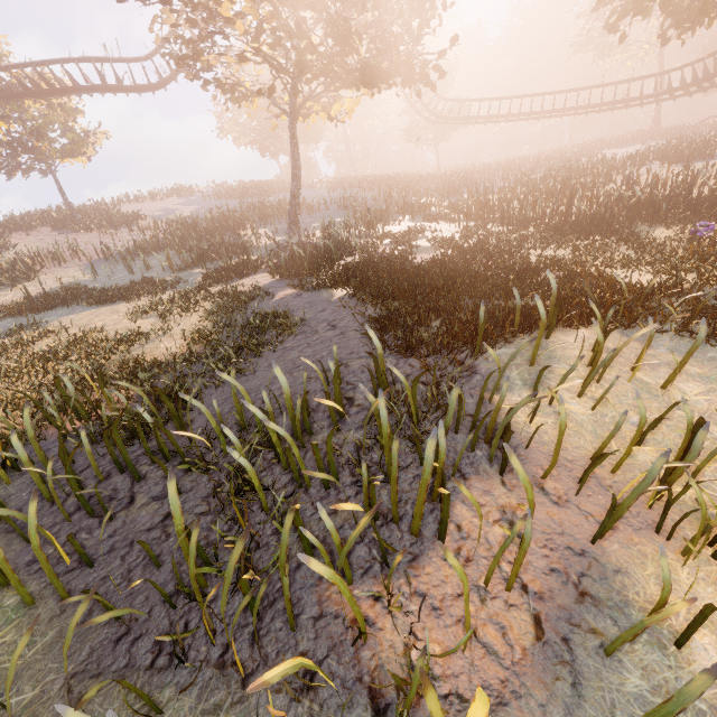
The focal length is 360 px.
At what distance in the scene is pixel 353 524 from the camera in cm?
337

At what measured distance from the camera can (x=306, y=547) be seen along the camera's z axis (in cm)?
305

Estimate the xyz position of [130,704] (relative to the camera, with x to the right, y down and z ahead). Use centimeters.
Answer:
(-151, 229, 238)

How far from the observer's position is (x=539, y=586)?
2.87 metres

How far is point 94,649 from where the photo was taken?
8.98 ft

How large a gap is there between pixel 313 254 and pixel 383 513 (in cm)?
1235

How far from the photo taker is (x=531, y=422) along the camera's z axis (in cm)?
461

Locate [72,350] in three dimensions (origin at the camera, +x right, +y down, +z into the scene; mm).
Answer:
(-7367, -216, 9227)

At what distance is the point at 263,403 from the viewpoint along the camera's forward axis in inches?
226

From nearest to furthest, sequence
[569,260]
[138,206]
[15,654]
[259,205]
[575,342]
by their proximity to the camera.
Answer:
[15,654], [575,342], [569,260], [259,205], [138,206]

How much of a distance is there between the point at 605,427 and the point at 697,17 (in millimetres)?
21685

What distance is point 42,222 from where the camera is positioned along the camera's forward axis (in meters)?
30.8

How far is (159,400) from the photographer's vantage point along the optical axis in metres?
6.43

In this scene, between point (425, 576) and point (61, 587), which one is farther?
point (61, 587)

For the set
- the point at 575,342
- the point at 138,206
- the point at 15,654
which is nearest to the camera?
the point at 15,654

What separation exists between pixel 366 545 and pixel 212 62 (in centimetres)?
1662

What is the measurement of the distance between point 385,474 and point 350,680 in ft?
5.69

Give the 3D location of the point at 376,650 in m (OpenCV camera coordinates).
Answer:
(0.13, 2.00, 2.45)

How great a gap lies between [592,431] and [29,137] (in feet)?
117

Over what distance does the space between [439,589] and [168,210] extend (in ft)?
135

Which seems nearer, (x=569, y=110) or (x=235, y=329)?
(x=235, y=329)

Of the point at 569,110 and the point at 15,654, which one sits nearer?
the point at 15,654

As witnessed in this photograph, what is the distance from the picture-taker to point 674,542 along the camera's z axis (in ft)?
11.2
